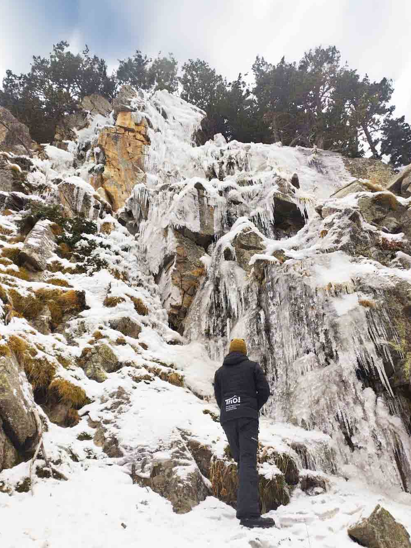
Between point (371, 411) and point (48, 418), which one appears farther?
point (371, 411)

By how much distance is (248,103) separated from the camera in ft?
94.8

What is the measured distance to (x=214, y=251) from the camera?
12.8 meters

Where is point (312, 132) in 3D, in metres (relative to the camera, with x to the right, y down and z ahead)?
(7.95, -10.50, 27.74)

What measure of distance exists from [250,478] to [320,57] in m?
33.5

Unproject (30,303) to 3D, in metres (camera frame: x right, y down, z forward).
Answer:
(-4.04, 0.67, 8.72)

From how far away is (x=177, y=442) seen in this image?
5.97 meters

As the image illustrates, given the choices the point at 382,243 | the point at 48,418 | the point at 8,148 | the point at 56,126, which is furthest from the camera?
the point at 56,126

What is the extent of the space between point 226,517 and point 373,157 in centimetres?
2596

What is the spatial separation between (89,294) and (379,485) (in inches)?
303

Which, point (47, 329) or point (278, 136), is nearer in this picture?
point (47, 329)

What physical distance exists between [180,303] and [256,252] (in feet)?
9.45

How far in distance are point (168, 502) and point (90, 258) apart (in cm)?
840

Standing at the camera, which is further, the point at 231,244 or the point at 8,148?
the point at 8,148

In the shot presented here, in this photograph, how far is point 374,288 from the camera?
8543 millimetres

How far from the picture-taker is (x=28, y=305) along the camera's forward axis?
8649 millimetres

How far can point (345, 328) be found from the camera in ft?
26.6

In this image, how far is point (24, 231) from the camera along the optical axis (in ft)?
40.3

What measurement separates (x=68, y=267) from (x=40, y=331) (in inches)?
136

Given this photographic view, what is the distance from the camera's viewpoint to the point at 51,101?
27765 millimetres

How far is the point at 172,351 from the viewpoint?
9.74 metres

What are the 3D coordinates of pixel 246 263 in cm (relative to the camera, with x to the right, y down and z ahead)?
(127, -31, 1148)

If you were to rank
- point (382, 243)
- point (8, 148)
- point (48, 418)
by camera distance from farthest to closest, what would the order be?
point (8, 148) → point (382, 243) → point (48, 418)
